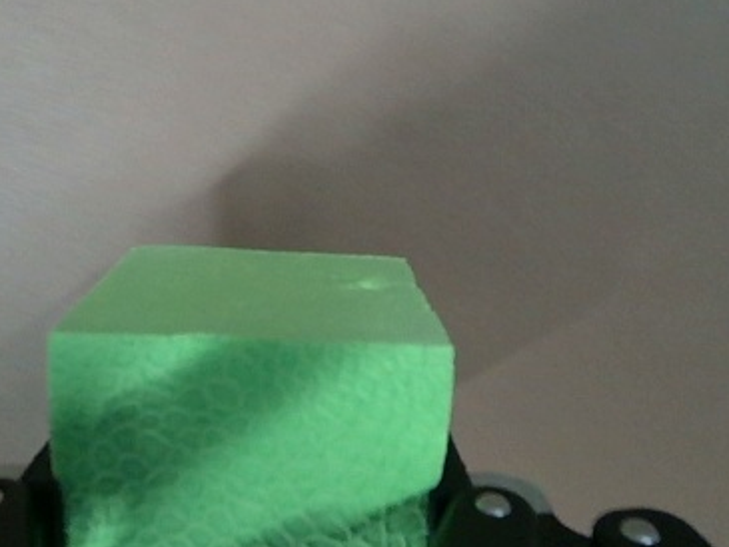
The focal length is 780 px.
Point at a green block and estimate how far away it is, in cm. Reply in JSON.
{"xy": [254, 400], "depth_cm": 11.4}
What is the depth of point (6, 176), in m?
0.194
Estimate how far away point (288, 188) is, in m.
0.197
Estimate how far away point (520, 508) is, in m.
0.113
